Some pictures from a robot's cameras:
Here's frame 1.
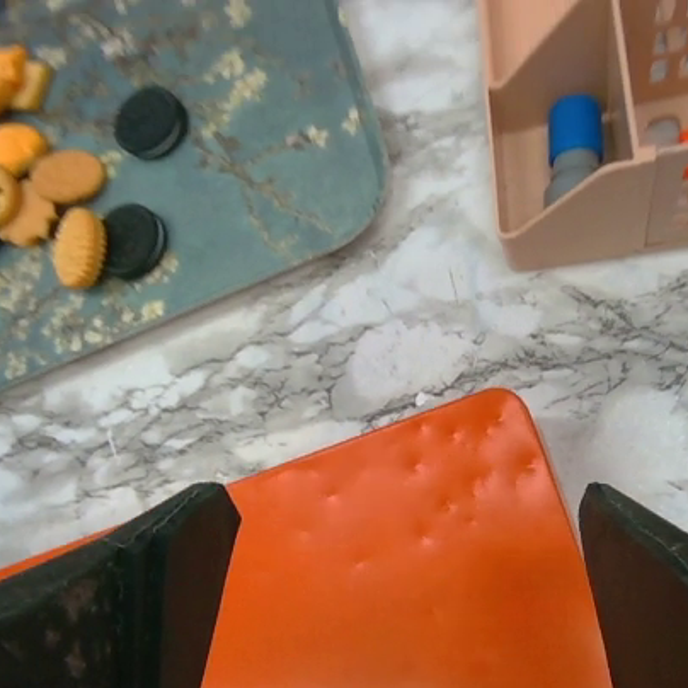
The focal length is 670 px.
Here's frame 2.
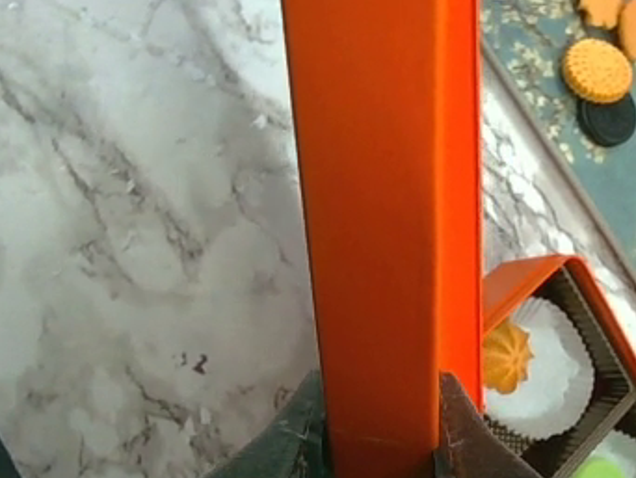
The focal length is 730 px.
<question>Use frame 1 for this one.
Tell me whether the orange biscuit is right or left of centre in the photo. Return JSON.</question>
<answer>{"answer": "left"}</answer>
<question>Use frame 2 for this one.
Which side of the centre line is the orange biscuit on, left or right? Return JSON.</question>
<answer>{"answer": "right"}</answer>
